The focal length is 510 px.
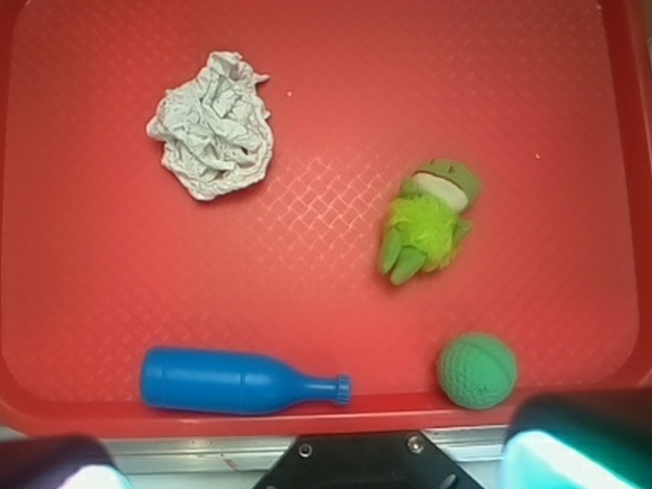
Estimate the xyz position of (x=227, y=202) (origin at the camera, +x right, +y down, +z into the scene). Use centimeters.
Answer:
(-5.5, -2.4, 29.0)

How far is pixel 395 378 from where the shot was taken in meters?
0.28

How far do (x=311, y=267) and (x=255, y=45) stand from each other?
0.443 feet

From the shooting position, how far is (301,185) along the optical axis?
11.53 inches

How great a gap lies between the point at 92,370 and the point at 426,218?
19.9 centimetres

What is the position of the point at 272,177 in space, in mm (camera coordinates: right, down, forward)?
(-30, -38, 293)

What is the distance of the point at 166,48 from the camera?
1.000 feet

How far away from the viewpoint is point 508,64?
309 mm

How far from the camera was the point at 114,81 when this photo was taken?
30.1 centimetres

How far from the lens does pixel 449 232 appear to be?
0.27m

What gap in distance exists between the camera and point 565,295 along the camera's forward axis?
0.940 ft

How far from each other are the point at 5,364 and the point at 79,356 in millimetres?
43

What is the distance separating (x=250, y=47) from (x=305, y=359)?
0.601 feet

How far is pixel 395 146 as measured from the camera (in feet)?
0.98

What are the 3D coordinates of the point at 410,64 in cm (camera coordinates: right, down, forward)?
(4.9, -10.5, 30.7)

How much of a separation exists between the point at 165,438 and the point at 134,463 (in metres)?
0.02

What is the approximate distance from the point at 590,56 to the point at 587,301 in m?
0.15

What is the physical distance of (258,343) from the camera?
0.910ft
